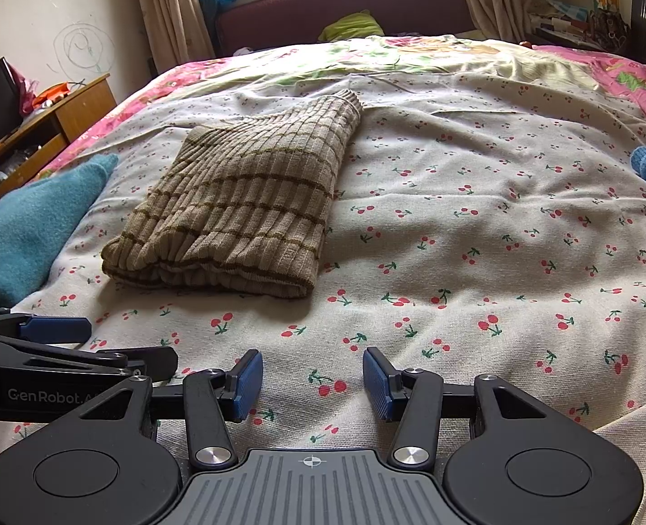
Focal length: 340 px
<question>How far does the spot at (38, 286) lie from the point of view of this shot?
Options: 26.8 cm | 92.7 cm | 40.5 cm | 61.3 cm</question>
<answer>26.8 cm</answer>
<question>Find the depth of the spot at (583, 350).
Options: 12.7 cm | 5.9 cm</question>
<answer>12.7 cm</answer>
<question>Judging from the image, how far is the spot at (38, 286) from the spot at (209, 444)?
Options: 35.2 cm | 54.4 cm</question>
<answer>35.2 cm</answer>
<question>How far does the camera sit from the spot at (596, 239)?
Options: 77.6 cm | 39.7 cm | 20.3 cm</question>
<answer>20.3 cm</answer>
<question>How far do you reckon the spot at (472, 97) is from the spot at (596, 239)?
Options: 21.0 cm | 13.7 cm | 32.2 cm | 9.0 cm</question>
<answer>32.2 cm</answer>
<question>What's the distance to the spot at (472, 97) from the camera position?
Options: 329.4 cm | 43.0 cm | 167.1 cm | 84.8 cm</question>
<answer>43.0 cm</answer>
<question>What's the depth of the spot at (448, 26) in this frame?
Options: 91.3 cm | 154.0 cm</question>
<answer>154.0 cm</answer>
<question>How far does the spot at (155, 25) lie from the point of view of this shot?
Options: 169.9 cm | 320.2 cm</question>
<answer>169.9 cm</answer>
